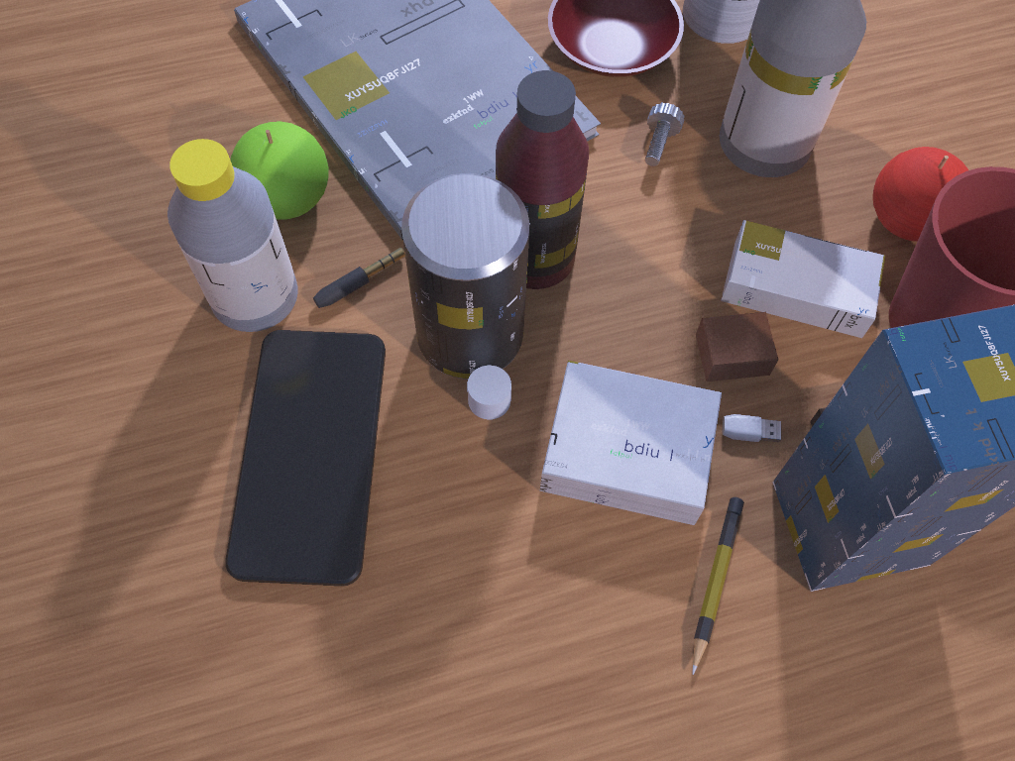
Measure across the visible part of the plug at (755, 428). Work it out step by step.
True size ≈ 3.4 cm
Opposite edges: (723, 425), (780, 431)
Size in the image = sqrt((780 - 723)^2 + (431 - 425)^2) = 57 px
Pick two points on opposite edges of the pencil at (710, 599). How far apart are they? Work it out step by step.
True size ≈ 10.2 cm
Opposite edges: (692, 674), (737, 497)
Size in the image = sqrt((737 - 692)^2 + (674 - 497)^2) = 183 px
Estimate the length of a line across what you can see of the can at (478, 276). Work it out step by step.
True size ≈ 6.2 cm
Opposite edges: (408, 276), (526, 276)
Size in the image = 526 - 408 = 118 px
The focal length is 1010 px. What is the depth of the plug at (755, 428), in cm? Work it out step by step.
Distance = focal length * true size / size in the image = 1010 * 3.4 / 57 = 60.2 cm
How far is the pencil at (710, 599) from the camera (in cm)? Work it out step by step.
Distance = focal length * true size / size in the image = 1010 * 10.2 / 183 = 56.3 cm
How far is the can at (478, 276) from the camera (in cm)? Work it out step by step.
Distance = focal length * true size / size in the image = 1010 * 6.2 / 118 = 53.1 cm
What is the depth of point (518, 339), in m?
0.602
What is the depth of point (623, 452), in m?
0.561
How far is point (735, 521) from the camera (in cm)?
56.8
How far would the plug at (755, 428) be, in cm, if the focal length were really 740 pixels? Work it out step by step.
Distance = focal length * true size / size in the image = 740 * 3.4 / 57 = 44.1 cm
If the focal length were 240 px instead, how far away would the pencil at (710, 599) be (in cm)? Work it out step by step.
Distance = focal length * true size / size in the image = 240 * 10.2 / 183 = 13.4 cm
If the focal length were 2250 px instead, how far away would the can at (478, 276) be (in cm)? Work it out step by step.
Distance = focal length * true size / size in the image = 2250 * 6.2 / 118 = 118.2 cm
